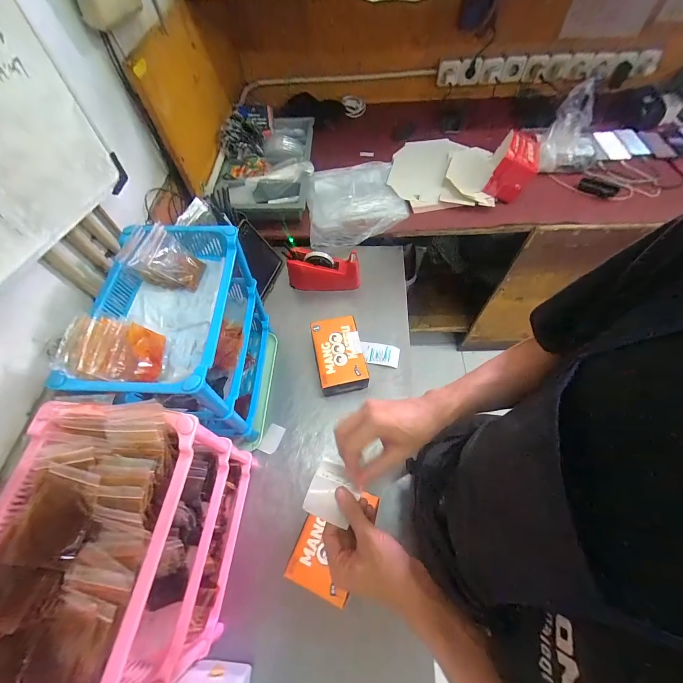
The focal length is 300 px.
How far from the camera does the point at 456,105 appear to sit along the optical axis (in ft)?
4.236

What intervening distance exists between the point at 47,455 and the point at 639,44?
6.581 feet

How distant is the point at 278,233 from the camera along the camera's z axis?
37.48 inches

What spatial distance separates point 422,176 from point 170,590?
4.241 ft

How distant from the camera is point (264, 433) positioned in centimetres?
68.9

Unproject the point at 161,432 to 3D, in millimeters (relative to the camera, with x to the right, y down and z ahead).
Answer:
(-213, 108, 358)

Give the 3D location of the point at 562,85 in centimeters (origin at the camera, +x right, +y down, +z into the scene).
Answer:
(96.5, -111.6, 132.0)

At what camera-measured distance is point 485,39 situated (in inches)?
40.64

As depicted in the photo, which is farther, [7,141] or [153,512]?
[7,141]

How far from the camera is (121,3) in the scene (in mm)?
612

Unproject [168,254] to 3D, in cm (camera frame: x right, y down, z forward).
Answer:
(-29.2, -14.7, 51.0)

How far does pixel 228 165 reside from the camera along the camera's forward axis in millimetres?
1017

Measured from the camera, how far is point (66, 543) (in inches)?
12.96

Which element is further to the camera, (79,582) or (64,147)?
(64,147)

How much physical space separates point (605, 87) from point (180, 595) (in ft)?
6.539

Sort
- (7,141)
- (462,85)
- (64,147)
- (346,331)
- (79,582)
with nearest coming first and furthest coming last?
(79,582) → (7,141) → (64,147) → (346,331) → (462,85)

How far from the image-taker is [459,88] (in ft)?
3.958

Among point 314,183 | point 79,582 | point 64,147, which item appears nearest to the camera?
point 79,582

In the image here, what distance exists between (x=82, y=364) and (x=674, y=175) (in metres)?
1.669

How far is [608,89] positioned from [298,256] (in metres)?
1.434

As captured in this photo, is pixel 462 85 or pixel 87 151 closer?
pixel 87 151

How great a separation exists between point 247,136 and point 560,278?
46.40 inches

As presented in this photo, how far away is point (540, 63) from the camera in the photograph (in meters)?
1.104
